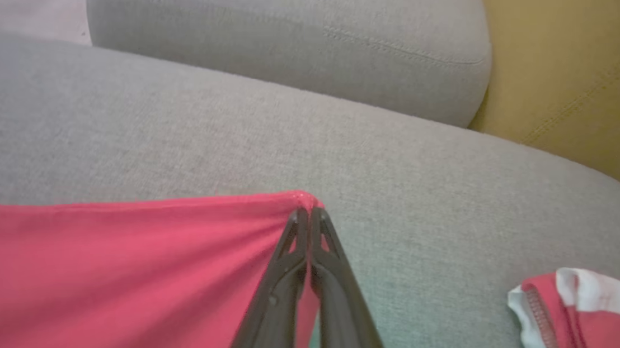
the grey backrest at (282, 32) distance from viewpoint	13.1 in.
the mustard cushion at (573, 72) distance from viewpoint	11.5 in.
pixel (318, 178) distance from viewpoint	6.8 in.
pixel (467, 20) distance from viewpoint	14.6 in.
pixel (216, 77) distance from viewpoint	8.8 in.
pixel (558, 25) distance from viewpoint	12.4 in.
